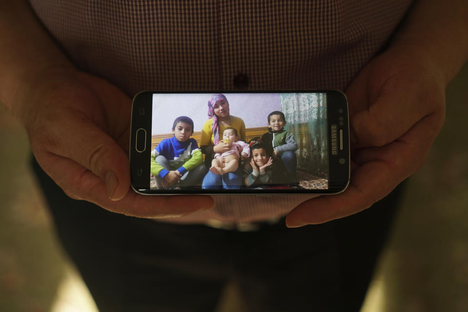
Prompt: Range to the samsung smartphone at (244, 141)?
1. 0.30 metres
2. 0.15 metres
Response: 1. 0.30 metres

Prompt: Any idea how wide the samsung smartphone at (244, 141) is?
1. 0.07 metres
2. 0.04 metres
3. 0.11 metres
4. 0.20 metres
Response: 1. 0.07 metres

Prompt: real length of the samsung smartphone at (244, 141)?
1. 0.25 metres
2. 0.04 metres
3. 0.08 metres
4. 0.14 metres
Response: 4. 0.14 metres

